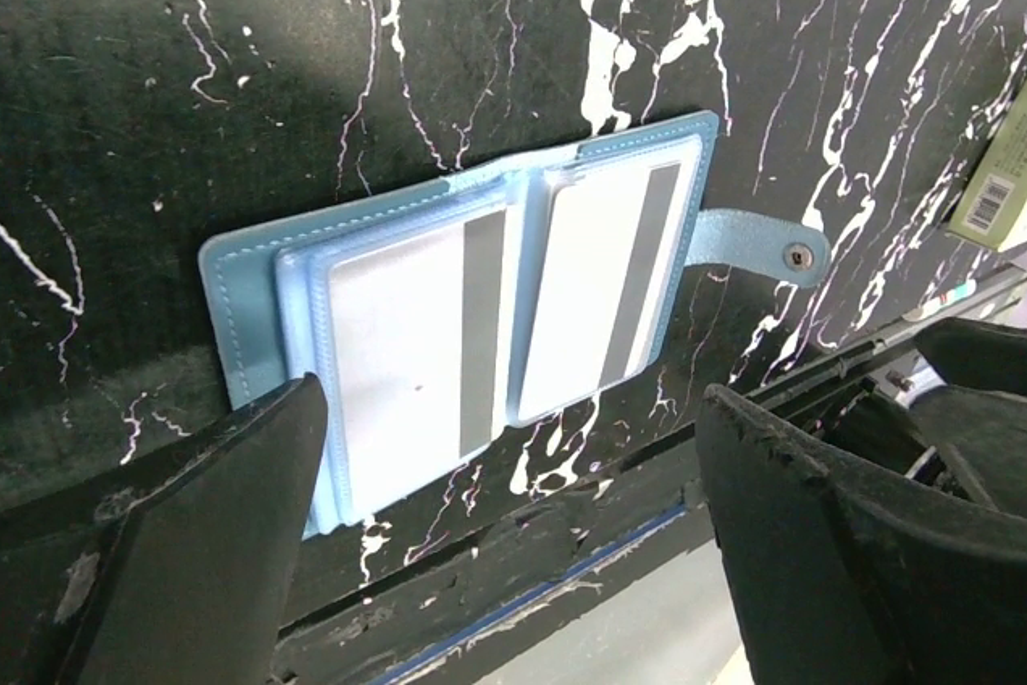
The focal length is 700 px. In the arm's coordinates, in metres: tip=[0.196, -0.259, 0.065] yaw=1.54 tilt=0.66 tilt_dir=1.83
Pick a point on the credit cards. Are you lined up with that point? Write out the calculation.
Credit cards: at (410, 336)
Spot straight below the gripper: (415, 297)
Error right in the picture ≈ -0.003 m
Error up in the picture ≈ -0.011 m
Picture right, in the arm's axes = (cos(yaw), sin(yaw)) = (cos(1.54), sin(1.54)) = (0.031, 1.000)
Picture up, in the arm's axes = (-sin(yaw), cos(yaw)) = (-1.000, 0.031)
Move = error right × picture right + error up × picture up = -0.003 × (0.031, 1.000) + (-0.011) × (-1.000, 0.031) = (0.011, -0.003) m
Goal = tip + move = (0.196, -0.259) + (0.011, -0.003) = (0.207, -0.262) m
Length of the move = √(0.011² + (-0.003)²) = 0.011 m
Lined up (within 0.02 m)? 0.011 < 0.02, so yes
